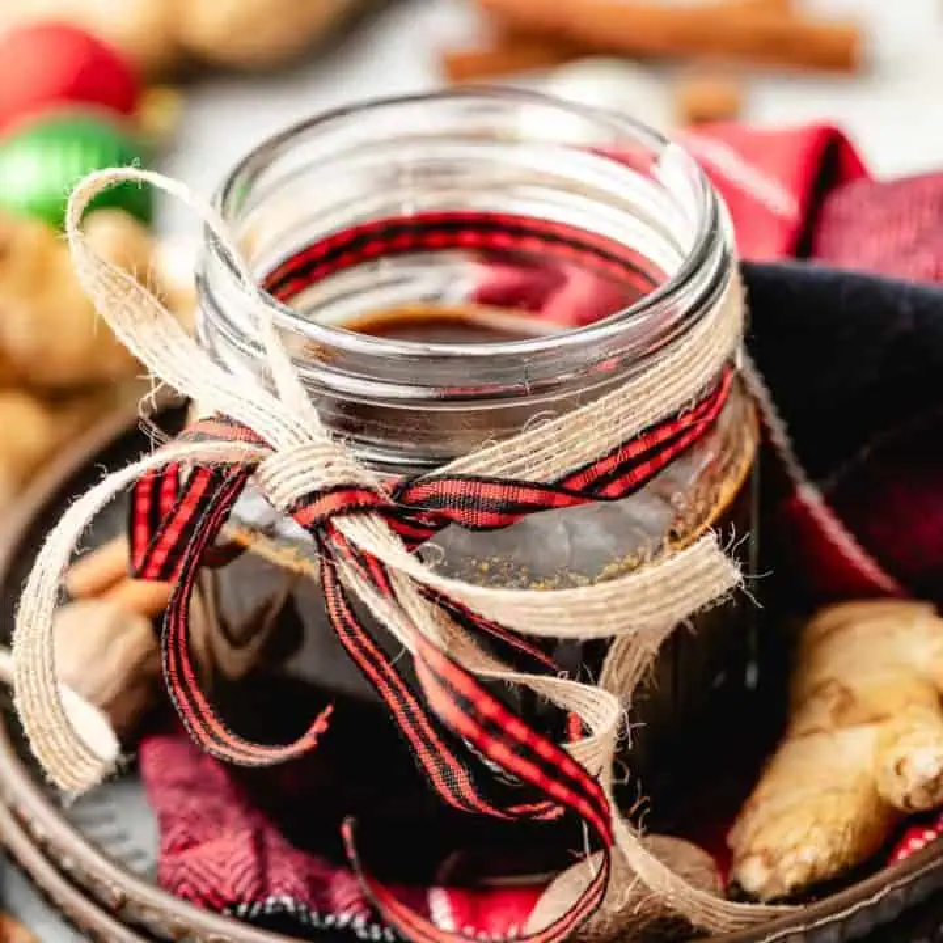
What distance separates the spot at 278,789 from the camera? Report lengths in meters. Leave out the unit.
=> 0.342
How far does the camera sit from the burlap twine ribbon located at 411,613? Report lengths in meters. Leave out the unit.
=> 0.295
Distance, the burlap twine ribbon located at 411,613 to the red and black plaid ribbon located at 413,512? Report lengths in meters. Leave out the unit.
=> 0.013
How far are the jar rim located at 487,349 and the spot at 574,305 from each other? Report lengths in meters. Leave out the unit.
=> 0.078
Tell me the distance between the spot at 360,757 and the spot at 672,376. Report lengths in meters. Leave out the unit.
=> 0.069
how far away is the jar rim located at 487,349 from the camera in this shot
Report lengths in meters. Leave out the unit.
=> 0.302
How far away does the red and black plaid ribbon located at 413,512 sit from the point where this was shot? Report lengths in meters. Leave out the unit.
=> 0.298
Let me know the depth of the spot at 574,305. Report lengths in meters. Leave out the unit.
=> 0.377
